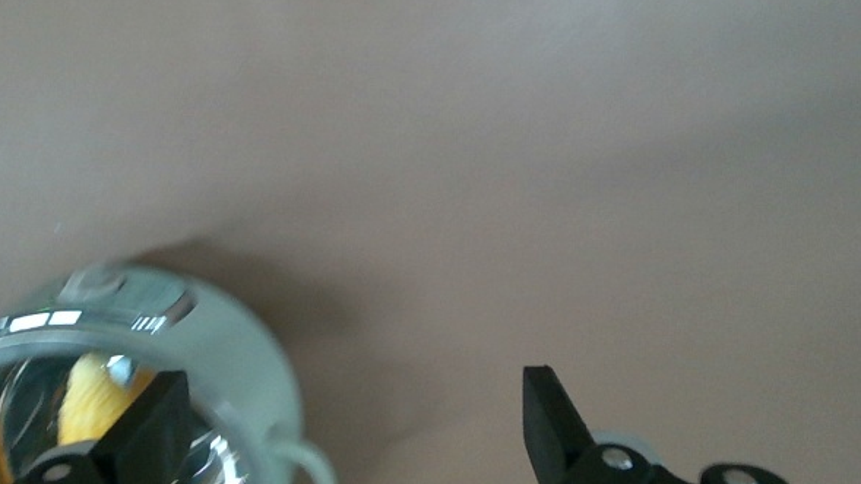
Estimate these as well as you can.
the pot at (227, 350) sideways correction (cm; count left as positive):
+9.9
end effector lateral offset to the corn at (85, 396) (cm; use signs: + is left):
+17.4
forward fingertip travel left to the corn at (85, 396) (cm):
16.4
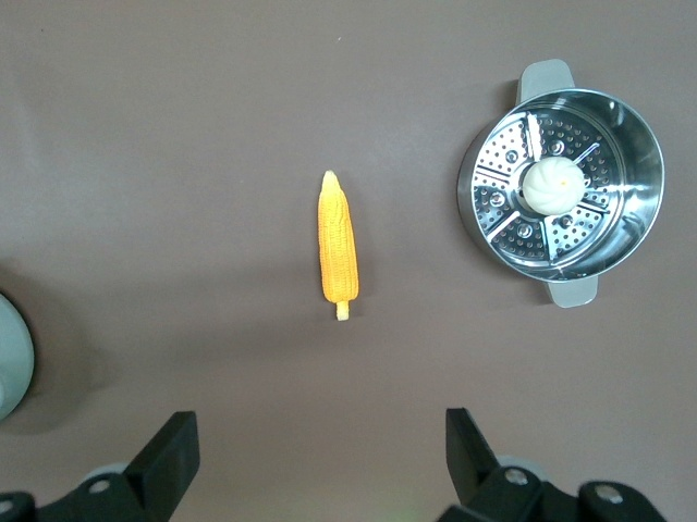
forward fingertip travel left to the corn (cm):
41.2
